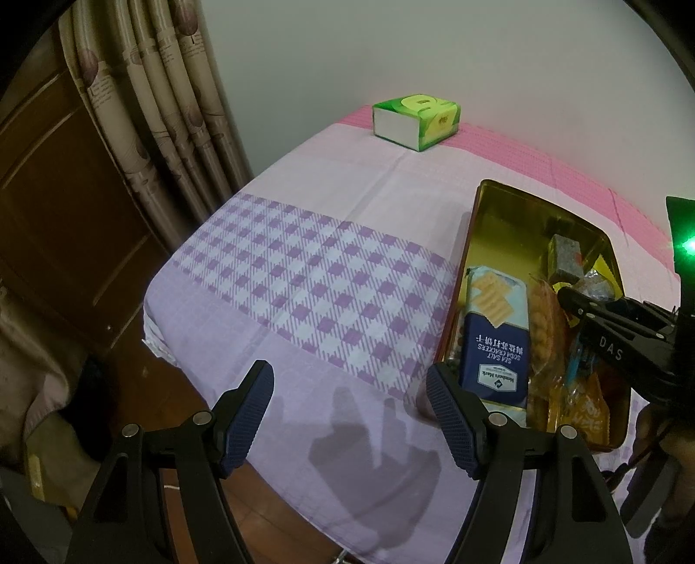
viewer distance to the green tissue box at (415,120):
31.7 cm
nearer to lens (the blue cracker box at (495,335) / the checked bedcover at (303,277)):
the blue cracker box
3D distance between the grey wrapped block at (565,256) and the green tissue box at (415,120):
27.1 cm
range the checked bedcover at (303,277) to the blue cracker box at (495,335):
16.7 cm
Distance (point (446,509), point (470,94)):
61.3 cm
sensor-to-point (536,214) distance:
23.1 cm
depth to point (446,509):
12.8 cm
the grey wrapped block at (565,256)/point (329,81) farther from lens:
point (329,81)
